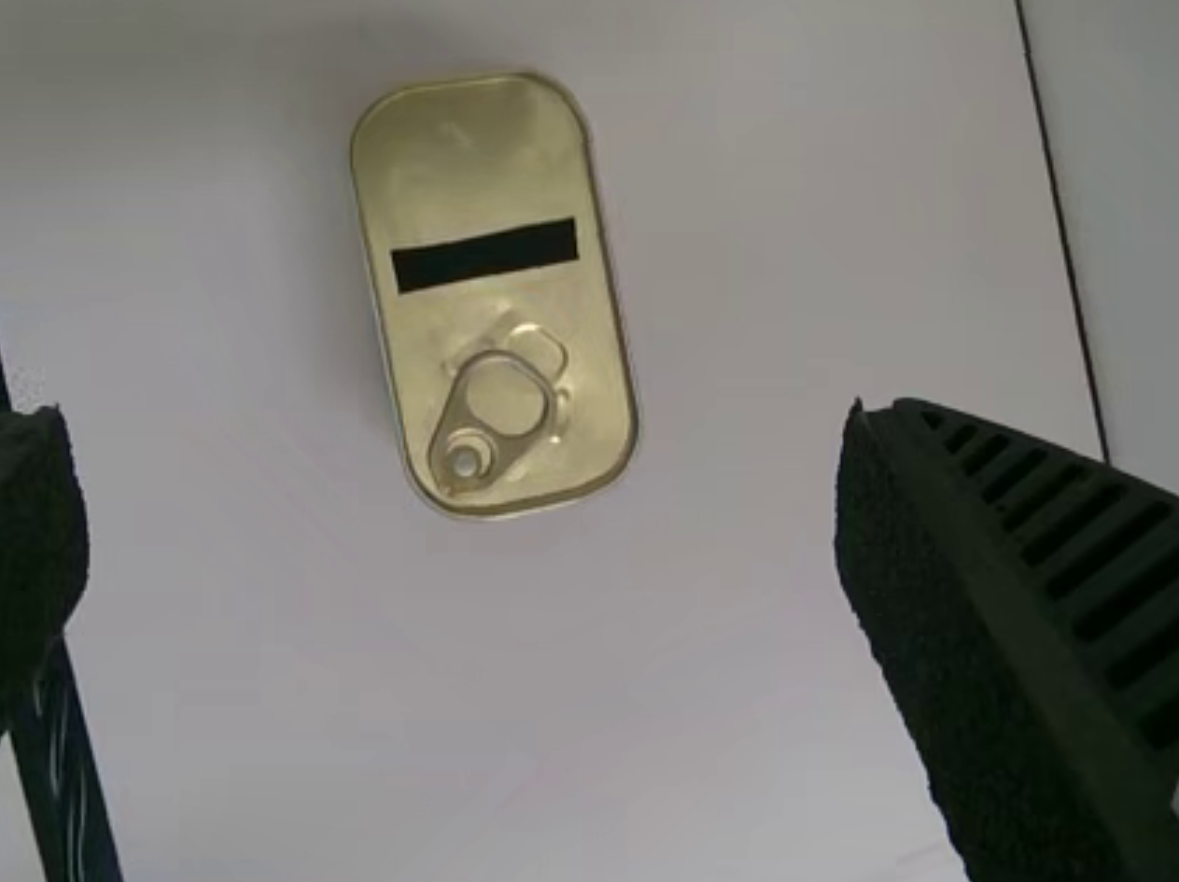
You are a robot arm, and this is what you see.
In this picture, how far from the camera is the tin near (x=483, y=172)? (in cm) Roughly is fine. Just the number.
25
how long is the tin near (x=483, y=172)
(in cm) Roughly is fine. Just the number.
10
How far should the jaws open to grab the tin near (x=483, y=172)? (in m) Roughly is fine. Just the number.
0.06
